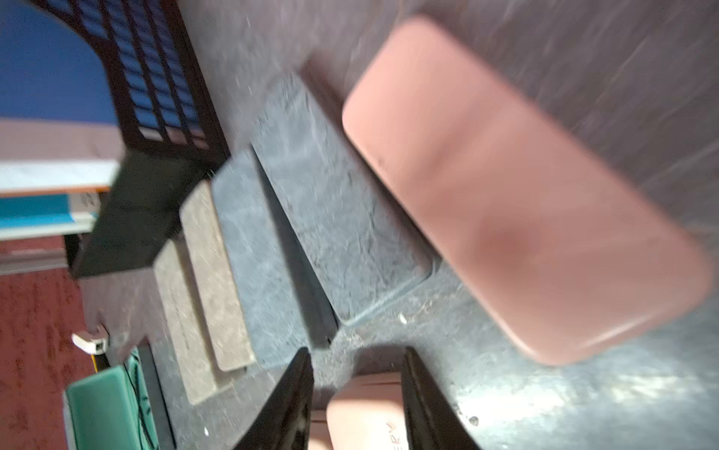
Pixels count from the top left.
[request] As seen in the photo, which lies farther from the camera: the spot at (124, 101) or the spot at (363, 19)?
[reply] the spot at (124, 101)
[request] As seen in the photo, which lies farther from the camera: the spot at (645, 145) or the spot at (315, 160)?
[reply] the spot at (315, 160)
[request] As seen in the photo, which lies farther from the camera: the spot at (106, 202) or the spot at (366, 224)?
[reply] the spot at (106, 202)
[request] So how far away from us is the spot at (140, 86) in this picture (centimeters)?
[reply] roughly 23.3 centimetres
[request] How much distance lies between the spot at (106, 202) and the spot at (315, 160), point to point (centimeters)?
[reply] roughly 21.3 centimetres
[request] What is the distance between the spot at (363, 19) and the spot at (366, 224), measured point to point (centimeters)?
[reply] roughly 14.1 centimetres
